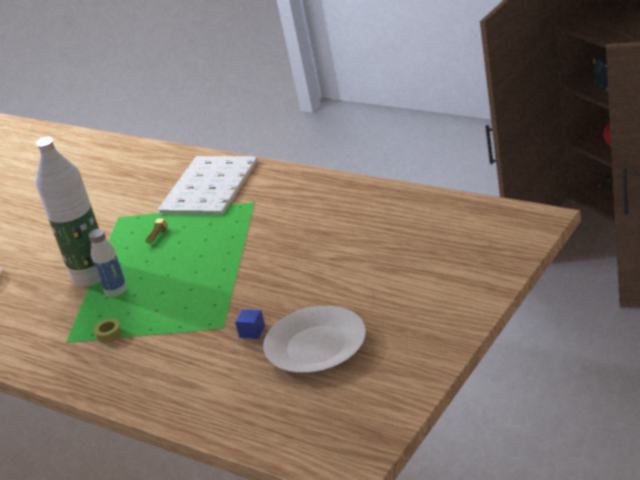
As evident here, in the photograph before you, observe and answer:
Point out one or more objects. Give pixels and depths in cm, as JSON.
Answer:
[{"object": "bottle", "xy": [67, 212], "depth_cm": 223.7}]

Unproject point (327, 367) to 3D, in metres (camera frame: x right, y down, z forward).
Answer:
(0.013, 0.215, 1.955)

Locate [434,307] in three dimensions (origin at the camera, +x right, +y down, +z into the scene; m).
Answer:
(0.204, 0.120, 2.070)

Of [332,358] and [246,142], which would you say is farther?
[246,142]

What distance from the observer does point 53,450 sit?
2.920m

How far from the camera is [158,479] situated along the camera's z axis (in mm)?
2764

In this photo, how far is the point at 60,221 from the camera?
2248 mm

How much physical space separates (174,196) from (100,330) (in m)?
0.461

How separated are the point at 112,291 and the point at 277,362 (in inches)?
17.76

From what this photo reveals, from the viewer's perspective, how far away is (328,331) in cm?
206.2

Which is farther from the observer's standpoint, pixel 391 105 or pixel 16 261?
pixel 391 105

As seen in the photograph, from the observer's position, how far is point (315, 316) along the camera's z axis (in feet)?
6.862

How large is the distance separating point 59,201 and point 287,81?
2.323 metres

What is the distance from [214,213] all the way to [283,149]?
156.0 cm

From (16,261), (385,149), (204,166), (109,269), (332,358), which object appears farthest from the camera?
(385,149)

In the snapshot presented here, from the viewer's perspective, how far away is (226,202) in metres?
2.483

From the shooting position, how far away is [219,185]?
254.8 cm

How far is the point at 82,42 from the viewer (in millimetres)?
5172
